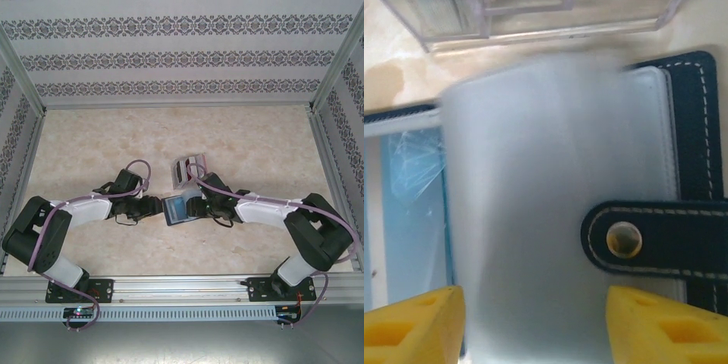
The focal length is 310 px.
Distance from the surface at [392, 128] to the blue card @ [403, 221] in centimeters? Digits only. 3.7
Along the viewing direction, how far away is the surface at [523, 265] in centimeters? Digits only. 9.6
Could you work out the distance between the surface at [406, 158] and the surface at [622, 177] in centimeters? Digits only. 8.2
